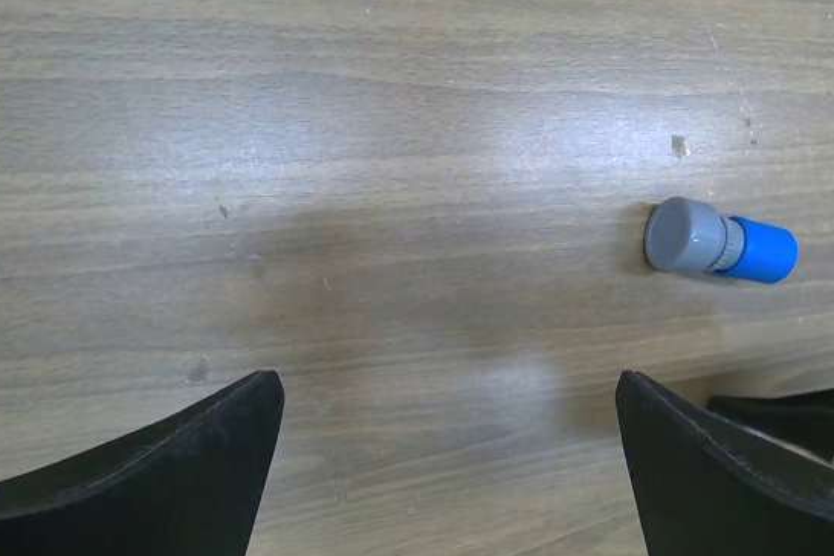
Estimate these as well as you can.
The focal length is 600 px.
Does the end effector have to travel left to line up with the blue-capped stub at (769,257)? Yes or no? -> No.
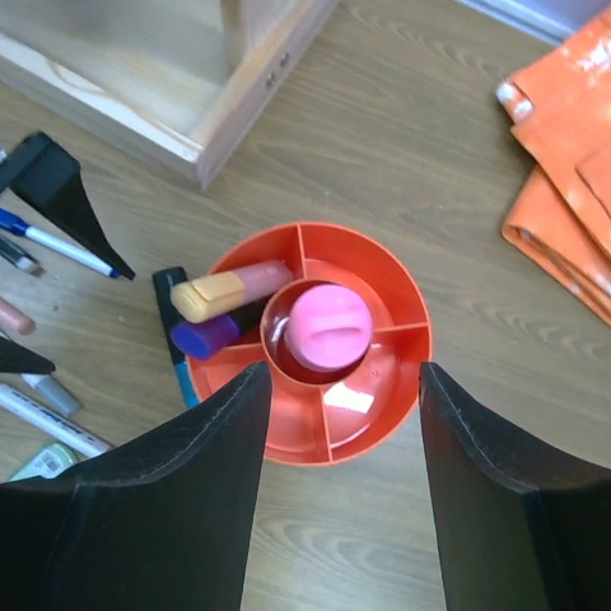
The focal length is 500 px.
Does the end effector have to travel left to line up with the purple highlighter at (200,340)? Yes or no? -> Yes.
